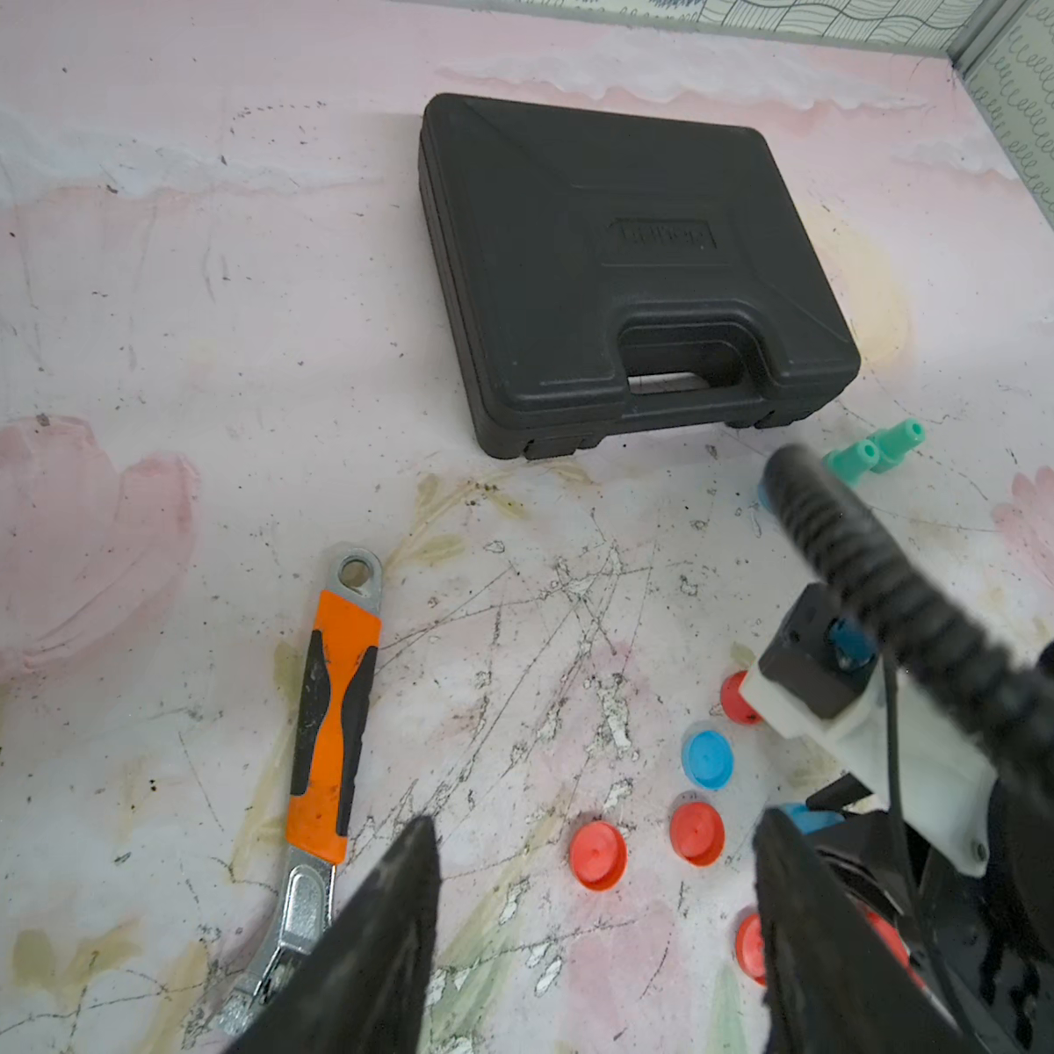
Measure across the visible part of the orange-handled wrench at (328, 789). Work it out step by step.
True size ≈ 2.5 cm
Edge pixels: (289, 782), (353, 794)
Apparent size = √((353 − 289)² + (794 − 782)²) = 65 px
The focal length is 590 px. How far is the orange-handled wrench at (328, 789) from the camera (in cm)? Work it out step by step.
Depth = focal length × true size / apparent size = 590 × 2.5 / 65 = 22.7 cm
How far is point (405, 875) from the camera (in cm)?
8.0
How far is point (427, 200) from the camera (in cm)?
33.9
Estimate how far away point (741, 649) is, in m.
0.34
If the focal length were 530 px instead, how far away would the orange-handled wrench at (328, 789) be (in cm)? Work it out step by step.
Depth = focal length × true size / apparent size = 530 × 2.5 / 65 = 20.4 cm
